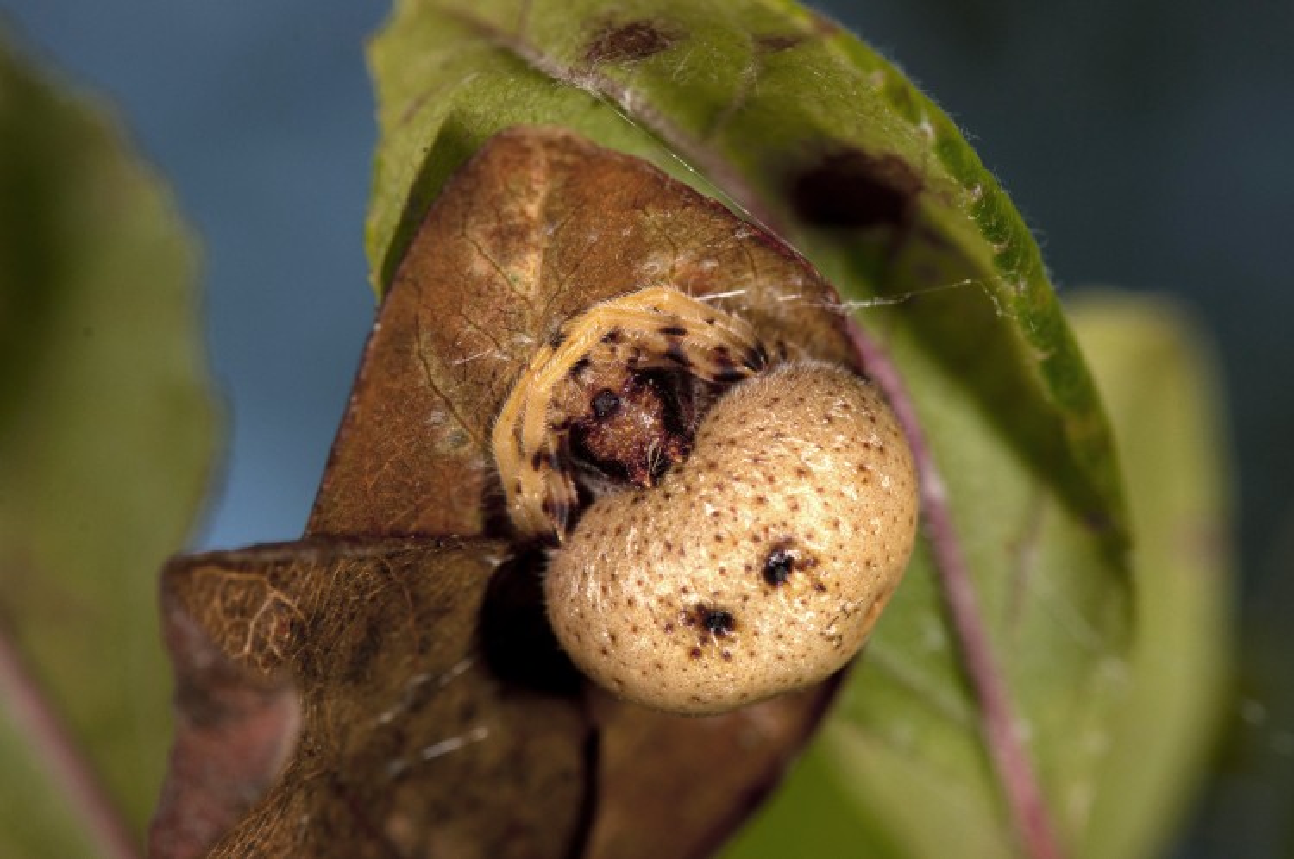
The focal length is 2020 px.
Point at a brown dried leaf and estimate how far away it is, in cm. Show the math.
Position in the image: (520, 299)
Opposite edges: (307, 526), (711, 200)
Size in the image = sqrt((711 - 307)^2 + (526 - 200)^2) = 519 px
True size: about 1.4 cm
Depth = focal length * true size / size in the image = 2020 * 1.4 / 519 = 5.4 cm
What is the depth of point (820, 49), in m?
0.055
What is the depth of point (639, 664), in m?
0.056
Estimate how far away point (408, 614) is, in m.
0.059
